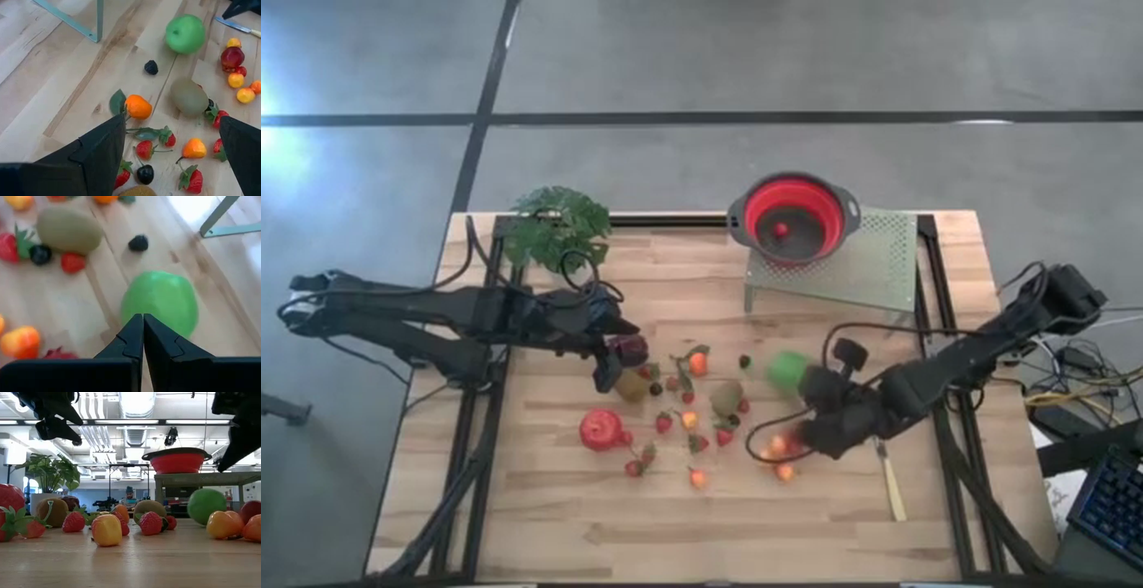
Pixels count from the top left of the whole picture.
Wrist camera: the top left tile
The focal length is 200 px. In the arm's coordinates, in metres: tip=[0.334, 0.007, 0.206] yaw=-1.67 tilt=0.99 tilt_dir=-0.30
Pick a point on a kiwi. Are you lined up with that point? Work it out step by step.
Kiwi: pixel (189, 96)
Where the gripper would land if lowered vertically: (123, 180)
Error right in the image: about 0.091 m
Error up in the image: about 0.127 m
Image right, in the arm's axes = (cos(yaw), sin(yaw)) = (cos(-1.67), sin(-1.67)) = (-0.099, -0.995)
Image up, in the arm's axes = (-sin(yaw), cos(yaw)) = (0.995, -0.099)
Move = error right * image right + error up * image up = 0.091 * (-0.099, -0.995) + 0.127 * (0.995, -0.099) = (0.117, -0.103) m
Target = tip + move = (0.334, 0.007) + (0.117, -0.103) = (0.451, -0.096) m
Distance to move = sqrt(0.117^2 + (-0.103)^2) = 0.156 m
Lined up (within 0.02 m)? 0.156 >= 0.02, so no
